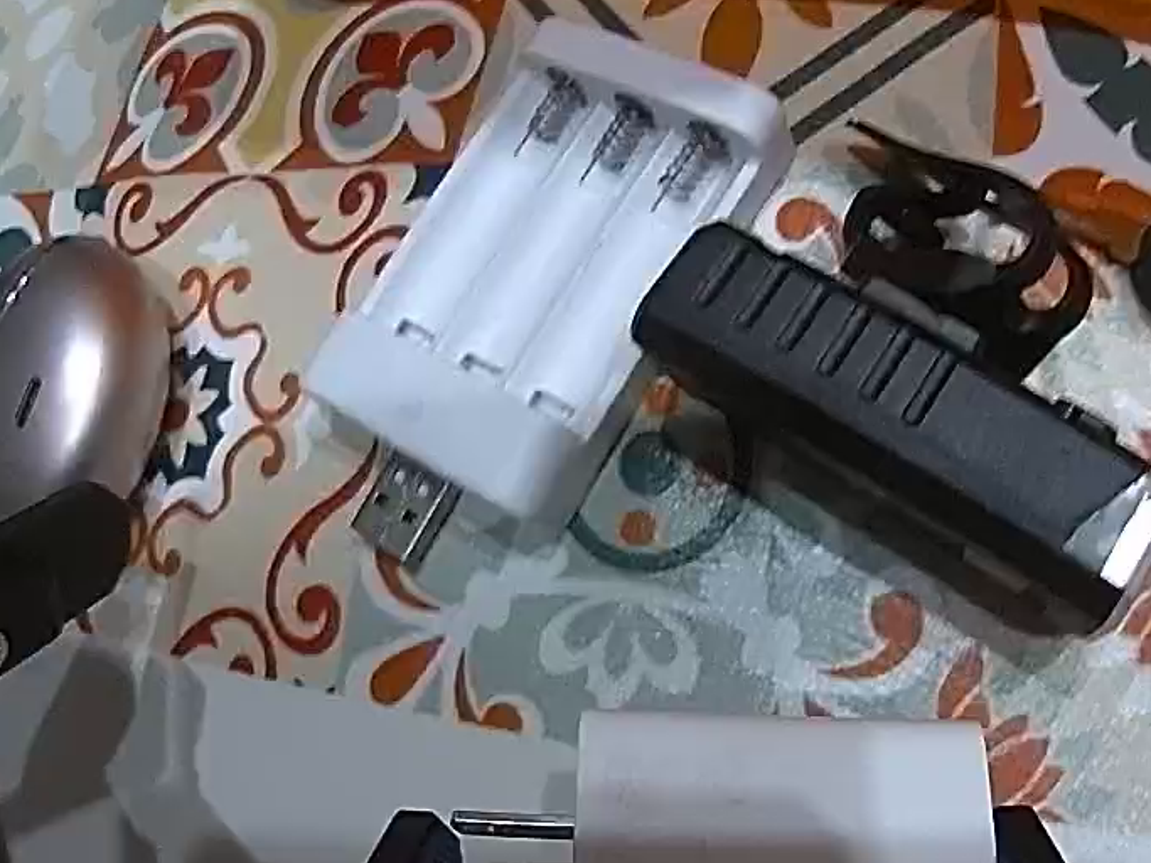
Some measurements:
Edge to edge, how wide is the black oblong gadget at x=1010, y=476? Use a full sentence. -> The true width of the black oblong gadget at x=1010, y=476 is 21 mm.
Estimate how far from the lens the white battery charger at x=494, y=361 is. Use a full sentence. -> The camera is separated from the white battery charger at x=494, y=361 by 157 mm.
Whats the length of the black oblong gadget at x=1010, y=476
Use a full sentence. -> The physical length of the black oblong gadget at x=1010, y=476 comes to roughly 70 mm.
